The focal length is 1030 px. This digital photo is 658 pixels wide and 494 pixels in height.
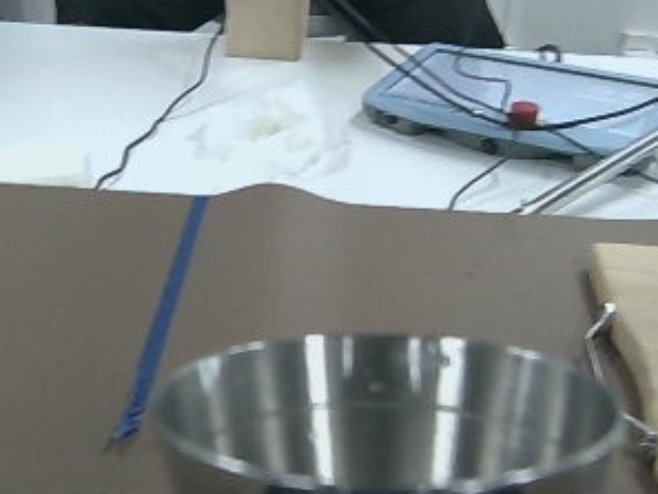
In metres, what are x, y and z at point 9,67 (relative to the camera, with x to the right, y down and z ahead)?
(-0.367, -0.206, 1.162)

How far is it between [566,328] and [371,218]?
15.4 cm

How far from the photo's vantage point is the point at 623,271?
0.575 m

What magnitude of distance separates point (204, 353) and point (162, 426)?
308mm

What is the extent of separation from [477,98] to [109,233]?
0.550 m

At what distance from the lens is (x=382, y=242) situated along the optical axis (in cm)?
62.6

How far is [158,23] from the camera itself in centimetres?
138.7

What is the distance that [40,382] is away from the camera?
486 mm

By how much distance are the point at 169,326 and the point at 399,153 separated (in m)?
0.512

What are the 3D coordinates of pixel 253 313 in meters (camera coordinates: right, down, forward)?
(-0.040, 0.035, 0.550)

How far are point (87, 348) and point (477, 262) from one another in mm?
235

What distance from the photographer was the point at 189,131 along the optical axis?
102.0 cm

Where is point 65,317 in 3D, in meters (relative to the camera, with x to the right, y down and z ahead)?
(-0.138, 0.037, 0.535)

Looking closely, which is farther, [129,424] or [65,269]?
[65,269]

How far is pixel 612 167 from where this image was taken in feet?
3.014

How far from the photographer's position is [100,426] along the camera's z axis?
46.0cm

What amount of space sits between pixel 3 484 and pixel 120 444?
5.2 centimetres

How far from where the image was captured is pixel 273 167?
940 millimetres

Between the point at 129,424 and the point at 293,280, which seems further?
the point at 293,280

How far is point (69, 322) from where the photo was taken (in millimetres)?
531
